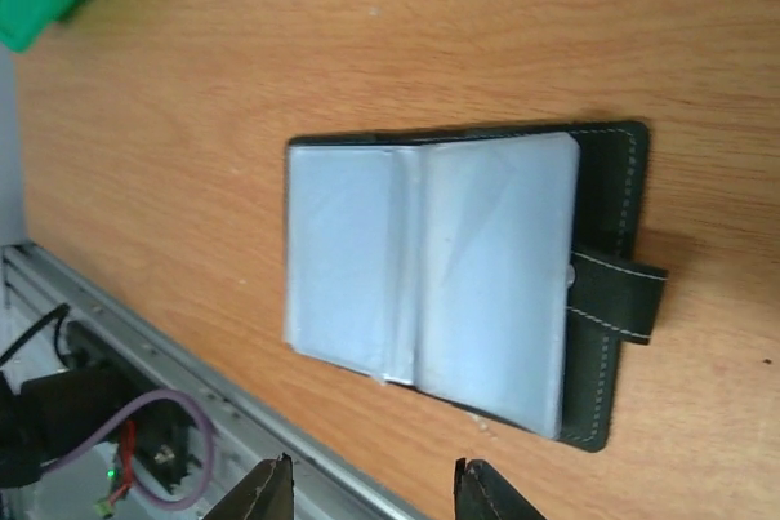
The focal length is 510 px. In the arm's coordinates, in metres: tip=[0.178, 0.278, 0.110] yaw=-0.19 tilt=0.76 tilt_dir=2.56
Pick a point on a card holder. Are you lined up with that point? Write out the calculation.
Card holder: pixel (615, 293)
Spot straight below the gripper: (559, 375)
Offset right in the image ≈ 0.016 m
Offset up in the image ≈ 0.029 m
Image right, in the arm's axes = (cos(yaw), sin(yaw)) = (cos(-0.19), sin(-0.19)) = (0.982, -0.189)
Image up, in the arm's axes = (-sin(yaw), cos(yaw)) = (0.189, 0.982)
Move = offset right × image right + offset up × image up = 0.016 × (0.982, -0.189) + 0.029 × (0.189, 0.982) = (0.021, 0.025) m
Goal = tip + move = (0.178, 0.278) + (0.021, 0.025) = (0.199, 0.303) m
Length of the move = √(0.021² + 0.025²) = 0.033 m
Lined up (within 0.02 m)? 0.033 ≥ 0.02, so no
